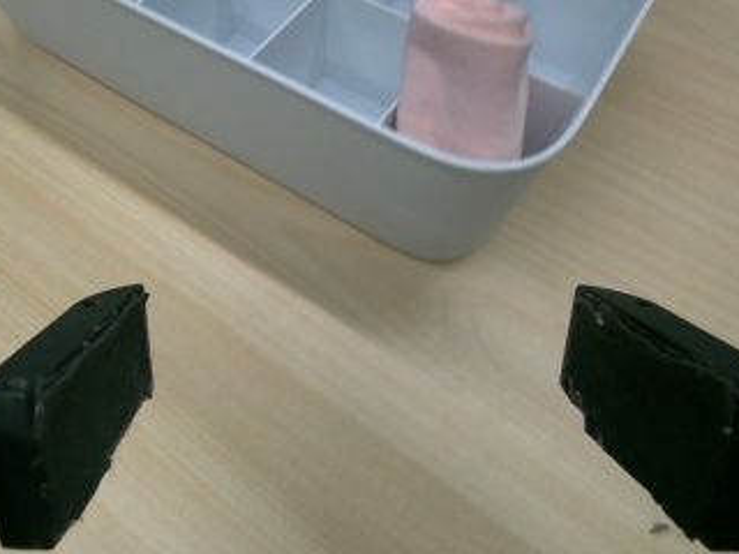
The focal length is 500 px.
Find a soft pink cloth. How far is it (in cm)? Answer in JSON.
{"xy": [465, 75], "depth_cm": 18.3}
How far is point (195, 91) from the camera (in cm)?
21.2
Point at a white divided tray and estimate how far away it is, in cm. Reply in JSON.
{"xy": [271, 75], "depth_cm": 17.0}
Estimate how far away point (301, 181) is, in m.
0.223
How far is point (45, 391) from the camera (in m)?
0.062
